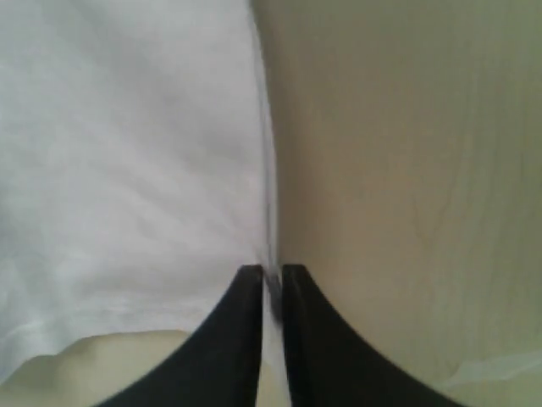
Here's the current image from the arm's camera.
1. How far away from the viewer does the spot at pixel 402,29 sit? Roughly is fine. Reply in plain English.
The camera is separated from the spot at pixel 402,29 by 14 centimeters.
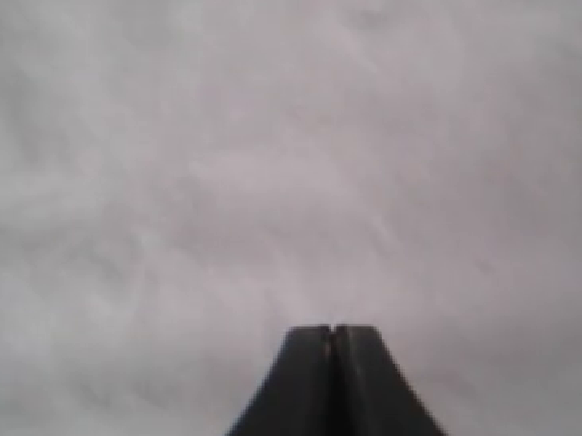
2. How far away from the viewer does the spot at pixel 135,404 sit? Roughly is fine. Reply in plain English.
The camera is separated from the spot at pixel 135,404 by 19 centimeters.
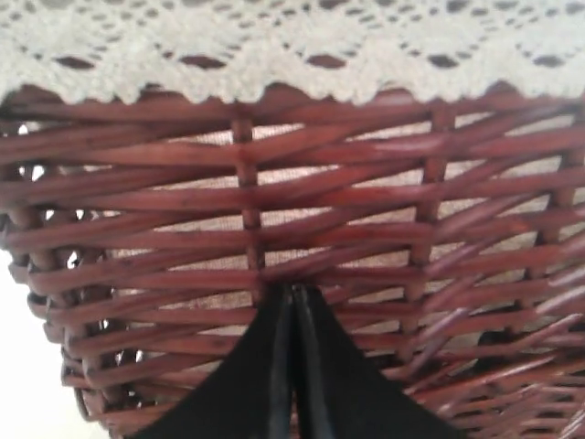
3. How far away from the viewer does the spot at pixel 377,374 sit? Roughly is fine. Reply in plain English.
The camera is separated from the spot at pixel 377,374 by 8 centimeters.
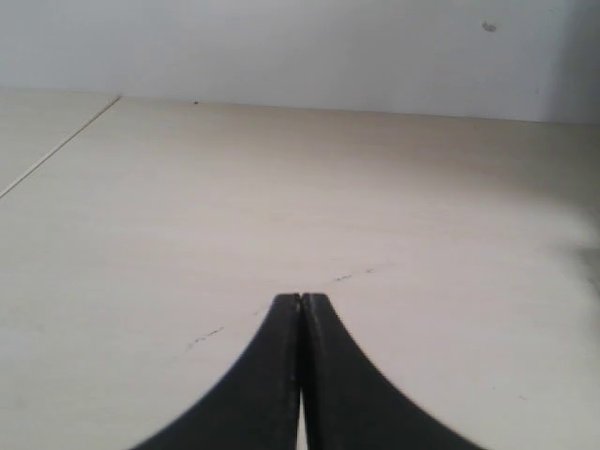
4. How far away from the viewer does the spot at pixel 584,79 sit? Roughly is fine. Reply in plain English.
The camera is separated from the spot at pixel 584,79 by 60 centimeters.
